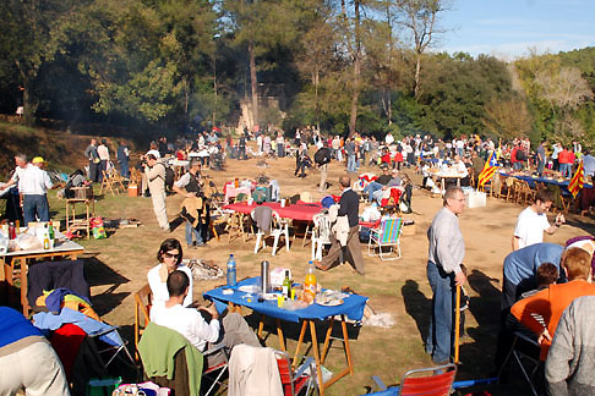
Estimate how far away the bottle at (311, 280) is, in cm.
527.6
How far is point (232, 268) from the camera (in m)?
5.606
